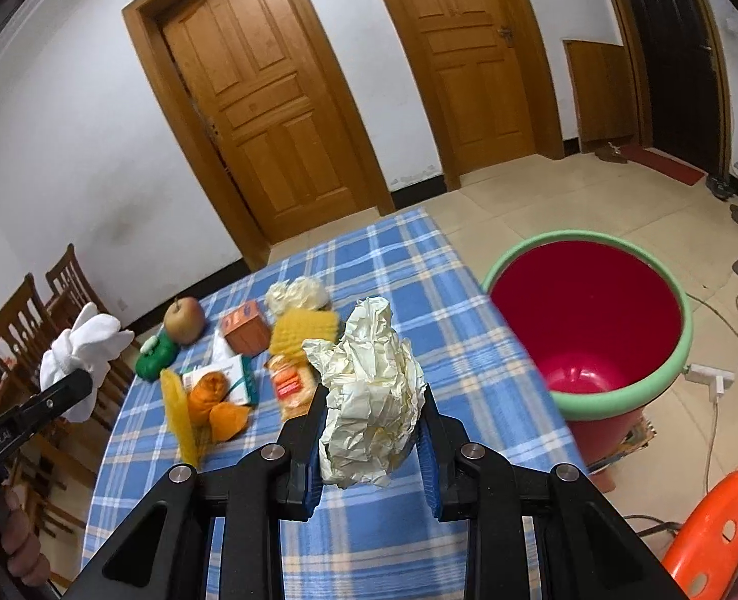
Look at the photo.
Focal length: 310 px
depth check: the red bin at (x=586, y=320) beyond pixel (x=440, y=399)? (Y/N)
Y

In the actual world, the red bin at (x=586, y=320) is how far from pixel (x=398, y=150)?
About 154 cm.

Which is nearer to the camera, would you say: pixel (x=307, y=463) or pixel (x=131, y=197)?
Pixel (x=307, y=463), it seems.

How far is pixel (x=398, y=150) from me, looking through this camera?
163 cm.

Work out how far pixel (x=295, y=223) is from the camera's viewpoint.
About 205 cm.

